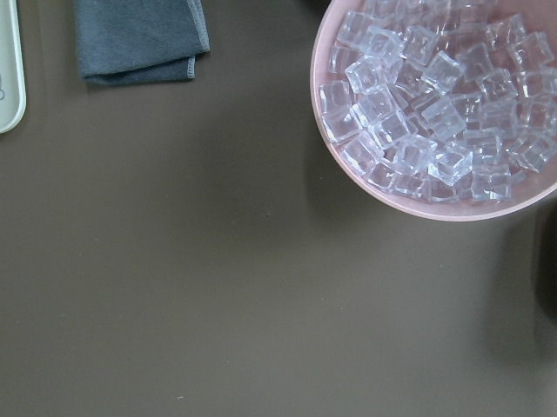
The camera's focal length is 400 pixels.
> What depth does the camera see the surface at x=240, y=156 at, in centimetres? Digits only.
39.1
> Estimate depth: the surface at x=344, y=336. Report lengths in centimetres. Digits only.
38.6
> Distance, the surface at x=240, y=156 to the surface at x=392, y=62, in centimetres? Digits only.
16.1
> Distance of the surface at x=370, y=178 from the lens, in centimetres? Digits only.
29.8
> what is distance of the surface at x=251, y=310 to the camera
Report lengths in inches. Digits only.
15.6
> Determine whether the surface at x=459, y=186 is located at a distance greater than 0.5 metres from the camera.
no
